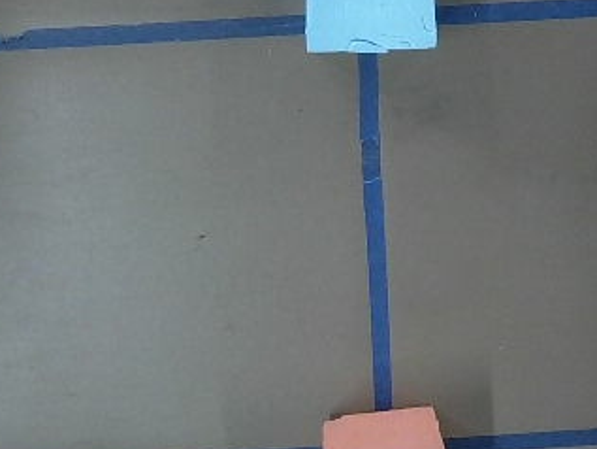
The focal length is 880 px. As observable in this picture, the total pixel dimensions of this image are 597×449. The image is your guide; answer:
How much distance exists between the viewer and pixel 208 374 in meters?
0.494

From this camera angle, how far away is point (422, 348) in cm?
48.5

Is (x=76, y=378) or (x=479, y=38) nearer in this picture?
(x=479, y=38)

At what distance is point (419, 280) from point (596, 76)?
5.66 inches

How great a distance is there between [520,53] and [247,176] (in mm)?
158

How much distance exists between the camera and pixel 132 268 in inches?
18.98

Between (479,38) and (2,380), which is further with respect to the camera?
(2,380)

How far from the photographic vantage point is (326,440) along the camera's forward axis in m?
0.466

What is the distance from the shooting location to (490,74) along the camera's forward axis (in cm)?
45.0

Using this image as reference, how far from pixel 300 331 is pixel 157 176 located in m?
0.114

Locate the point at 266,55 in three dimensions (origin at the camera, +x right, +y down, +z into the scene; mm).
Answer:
(-17, -88, 453)

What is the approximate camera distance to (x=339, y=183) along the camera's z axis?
0.466 m

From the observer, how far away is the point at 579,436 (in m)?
0.492

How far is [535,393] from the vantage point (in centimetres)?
48.8

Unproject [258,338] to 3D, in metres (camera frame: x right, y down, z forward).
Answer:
(-0.021, 0.062, 0.488)

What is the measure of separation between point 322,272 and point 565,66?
169 mm

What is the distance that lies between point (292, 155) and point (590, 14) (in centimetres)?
17.2

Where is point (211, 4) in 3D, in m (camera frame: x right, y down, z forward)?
(-0.044, -0.113, 0.449)

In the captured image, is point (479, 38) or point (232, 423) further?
point (232, 423)

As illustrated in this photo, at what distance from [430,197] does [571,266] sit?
87 mm

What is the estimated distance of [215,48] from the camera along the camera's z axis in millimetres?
454
